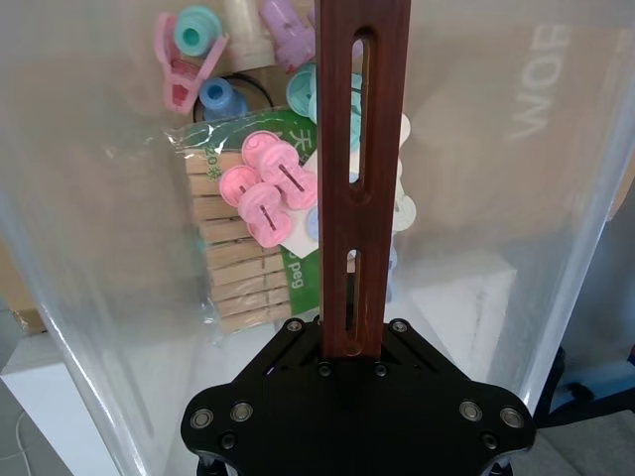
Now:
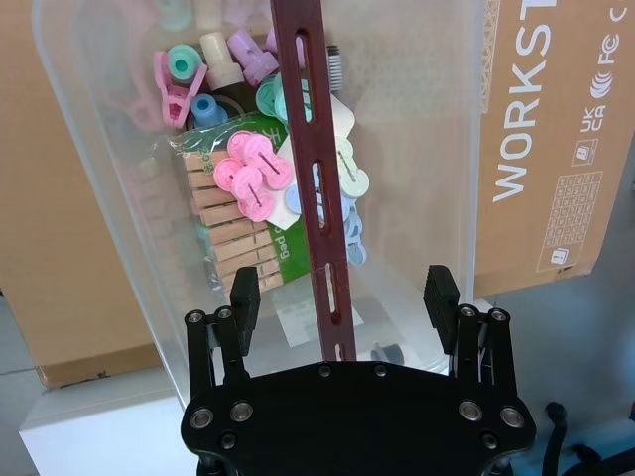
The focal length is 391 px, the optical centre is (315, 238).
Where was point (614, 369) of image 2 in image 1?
[619, 314]
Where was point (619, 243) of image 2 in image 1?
out of view
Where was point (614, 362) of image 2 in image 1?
[620, 308]
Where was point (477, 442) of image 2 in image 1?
on the gripper
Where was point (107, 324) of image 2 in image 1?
[82, 270]
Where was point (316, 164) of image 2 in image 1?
moved
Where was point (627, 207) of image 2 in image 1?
out of view
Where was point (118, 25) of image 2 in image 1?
out of view
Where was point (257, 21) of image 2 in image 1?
out of view
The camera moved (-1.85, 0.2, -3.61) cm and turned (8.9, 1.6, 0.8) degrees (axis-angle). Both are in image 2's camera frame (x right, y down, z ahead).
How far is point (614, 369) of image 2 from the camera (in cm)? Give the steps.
Match in image 1: (619, 314)
Lens distortion: small
Without the rotation = (619, 314) rotated by (-8.9, -1.6, -0.8) degrees = (616, 373)
Disparity in y = 373 - 369 = 4 px, too small to triangulate
Depth by eye ≈ 151.4 cm
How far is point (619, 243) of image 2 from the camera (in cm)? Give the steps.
Match in image 1: out of view, so can't triangulate
Depth by eye ≈ 127.8 cm
